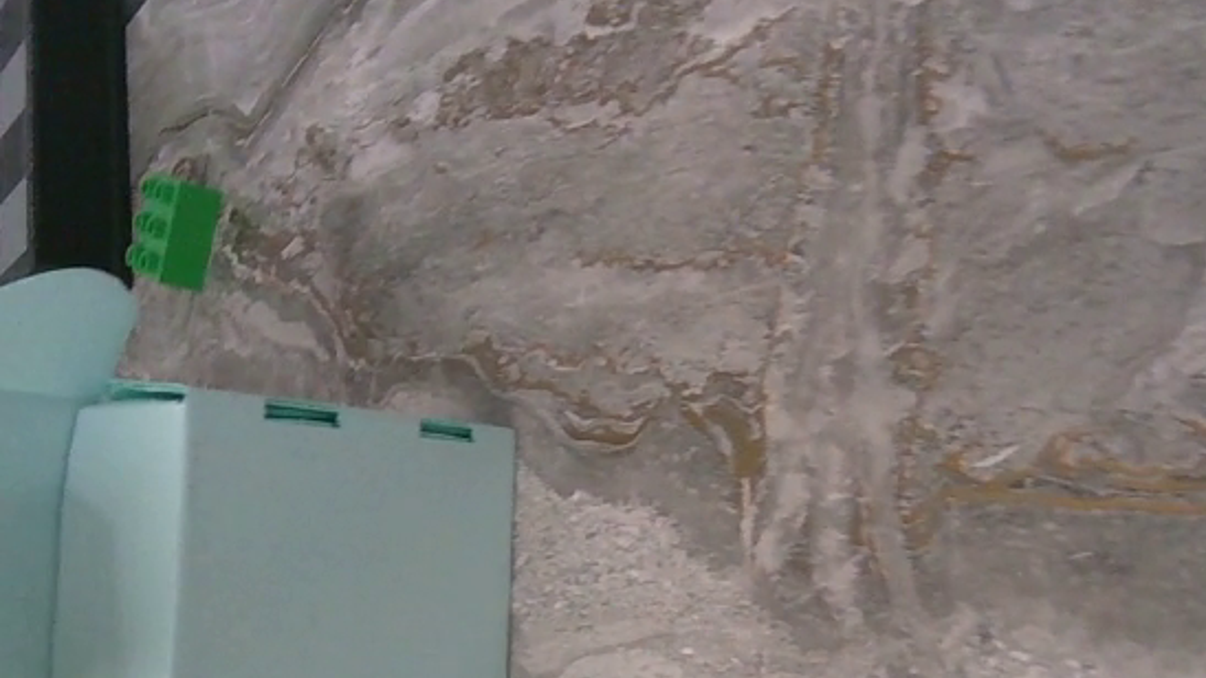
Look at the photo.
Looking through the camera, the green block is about 38.7 cm away.
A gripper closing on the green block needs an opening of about 3.5 cm.
